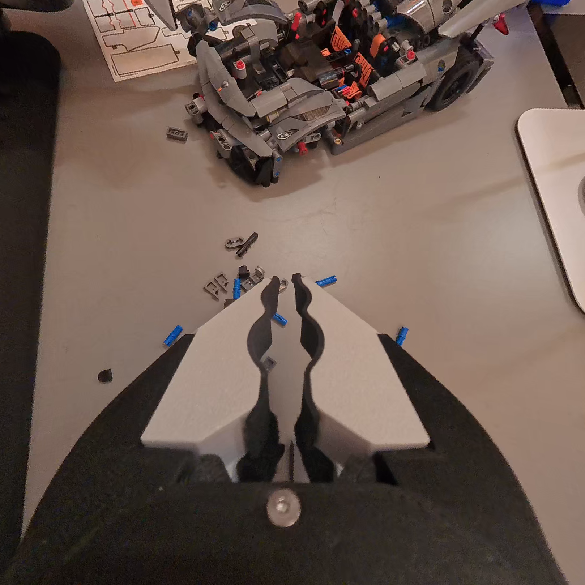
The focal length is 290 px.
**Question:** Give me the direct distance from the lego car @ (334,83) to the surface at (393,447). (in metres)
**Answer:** 0.270

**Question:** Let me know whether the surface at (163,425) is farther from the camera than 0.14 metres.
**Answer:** no

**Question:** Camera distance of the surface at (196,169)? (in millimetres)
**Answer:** 251

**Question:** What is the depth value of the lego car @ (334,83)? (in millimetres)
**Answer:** 243

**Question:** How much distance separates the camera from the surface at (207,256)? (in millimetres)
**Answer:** 229

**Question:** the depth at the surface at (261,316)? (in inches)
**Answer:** 4.0

